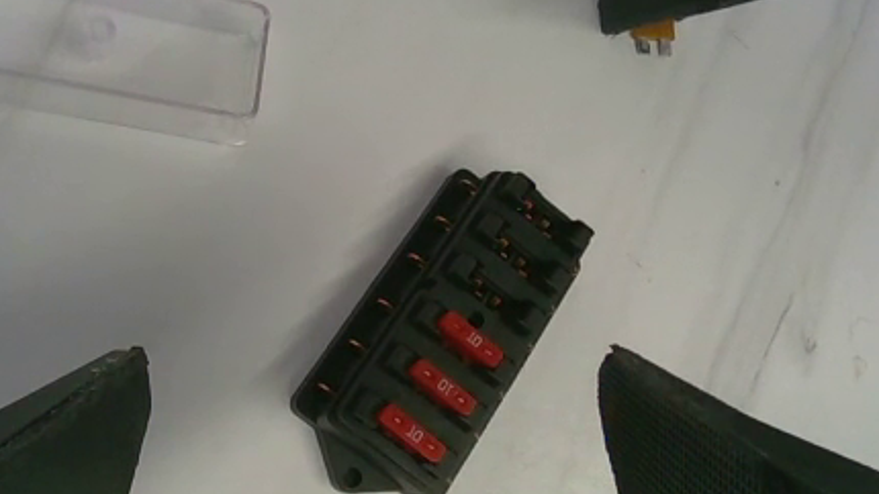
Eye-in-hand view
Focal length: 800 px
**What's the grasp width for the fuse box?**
4.9 cm

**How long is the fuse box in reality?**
10.4 cm

